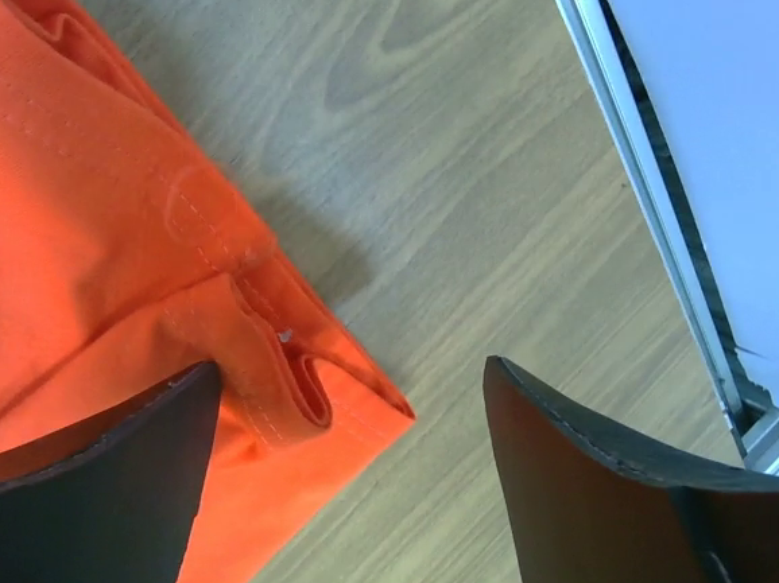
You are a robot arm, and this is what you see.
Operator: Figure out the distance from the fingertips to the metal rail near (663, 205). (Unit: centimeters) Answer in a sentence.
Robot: Distance is 17.5 centimeters.
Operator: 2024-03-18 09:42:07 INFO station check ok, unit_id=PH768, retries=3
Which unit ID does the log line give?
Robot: PH768
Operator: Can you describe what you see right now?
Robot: Two dark gripper fingers are over a wood-grain surface, with folded orange-red fabric on the left and a pale panel with a metal edge at the upper right.
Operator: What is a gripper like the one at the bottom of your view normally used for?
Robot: Grasping and holding objects
